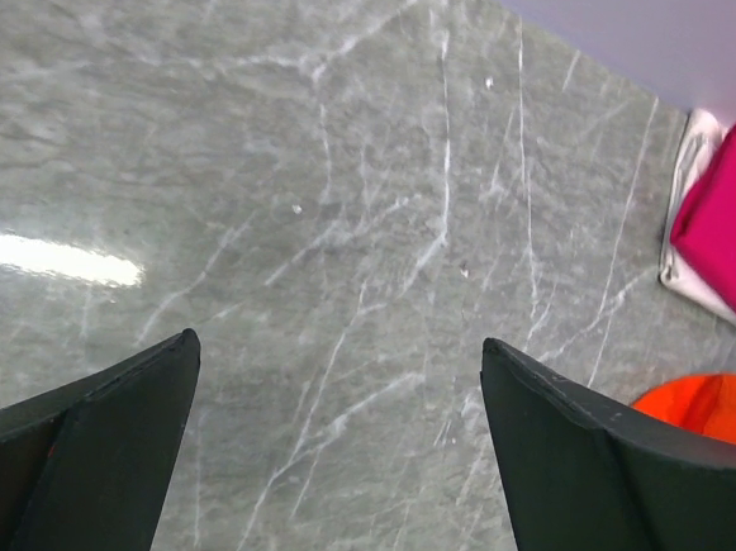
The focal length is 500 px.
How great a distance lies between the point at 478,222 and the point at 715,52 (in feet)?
1.135

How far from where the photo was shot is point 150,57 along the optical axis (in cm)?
35.7

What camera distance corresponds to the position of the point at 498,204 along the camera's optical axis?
1.662ft

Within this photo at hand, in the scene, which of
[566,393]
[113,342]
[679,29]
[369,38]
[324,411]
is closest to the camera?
[566,393]

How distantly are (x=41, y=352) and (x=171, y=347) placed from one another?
246 mm

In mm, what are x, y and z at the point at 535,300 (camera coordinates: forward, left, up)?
(522, -175, -27)

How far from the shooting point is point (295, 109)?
40.9 centimetres

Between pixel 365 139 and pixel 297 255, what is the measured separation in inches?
4.82

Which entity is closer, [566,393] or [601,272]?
[566,393]

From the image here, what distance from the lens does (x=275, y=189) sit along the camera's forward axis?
396 mm

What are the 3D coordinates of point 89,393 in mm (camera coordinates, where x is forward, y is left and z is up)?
(93, 54, -23)

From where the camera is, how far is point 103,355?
329 mm

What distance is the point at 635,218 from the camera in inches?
24.10

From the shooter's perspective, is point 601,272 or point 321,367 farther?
point 601,272

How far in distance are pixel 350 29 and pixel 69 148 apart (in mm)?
252

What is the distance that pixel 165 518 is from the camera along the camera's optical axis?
0.340 m

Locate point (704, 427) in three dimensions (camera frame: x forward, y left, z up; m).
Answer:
(0.589, -0.402, -0.182)

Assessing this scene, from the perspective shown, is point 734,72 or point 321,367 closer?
point 321,367

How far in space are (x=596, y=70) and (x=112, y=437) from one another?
654 millimetres

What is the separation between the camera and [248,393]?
1.227ft

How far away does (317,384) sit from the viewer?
401 millimetres

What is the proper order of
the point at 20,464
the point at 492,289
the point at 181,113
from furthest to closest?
the point at 492,289, the point at 181,113, the point at 20,464

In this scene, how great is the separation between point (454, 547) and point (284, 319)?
0.884 ft
